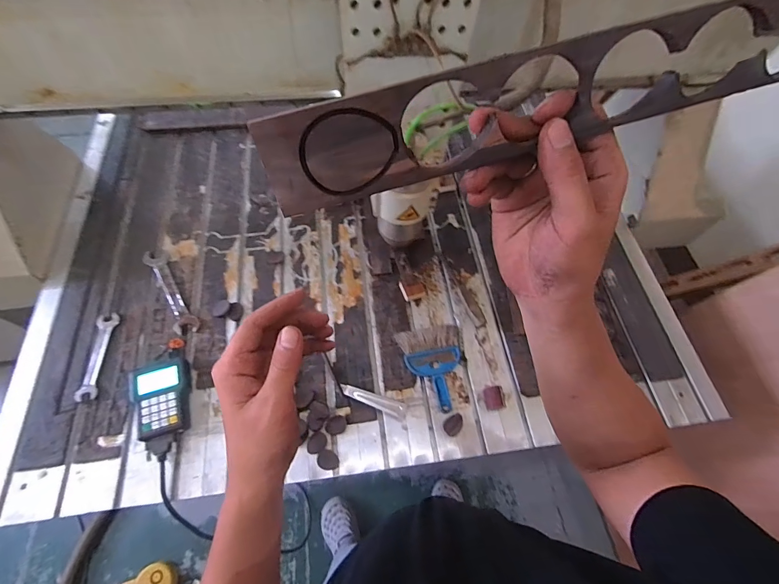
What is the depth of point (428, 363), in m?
0.80
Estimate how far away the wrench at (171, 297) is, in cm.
87.6
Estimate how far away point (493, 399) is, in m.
0.78
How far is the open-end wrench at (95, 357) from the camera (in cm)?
79.4
